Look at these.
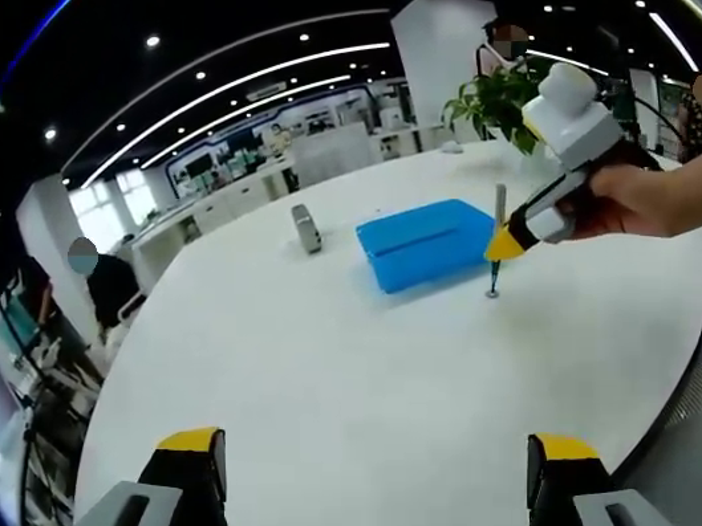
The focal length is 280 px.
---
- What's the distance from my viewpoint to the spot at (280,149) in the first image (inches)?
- 189.4 inches
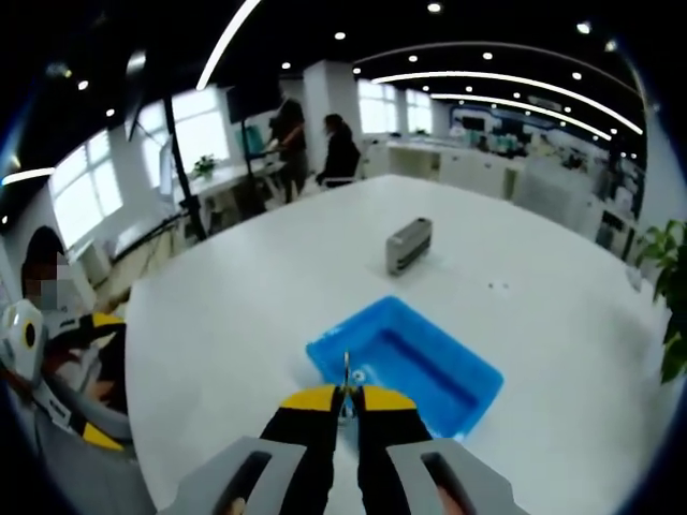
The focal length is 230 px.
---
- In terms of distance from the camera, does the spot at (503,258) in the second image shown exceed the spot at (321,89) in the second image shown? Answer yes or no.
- No
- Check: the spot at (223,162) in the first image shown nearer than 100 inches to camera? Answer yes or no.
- No
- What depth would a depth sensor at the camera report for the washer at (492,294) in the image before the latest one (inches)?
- 11.1 inches
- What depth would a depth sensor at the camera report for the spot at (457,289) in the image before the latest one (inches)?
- 12.2 inches
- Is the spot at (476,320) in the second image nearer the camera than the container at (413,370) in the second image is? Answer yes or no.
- No
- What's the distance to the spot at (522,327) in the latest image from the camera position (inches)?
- 10.3 inches
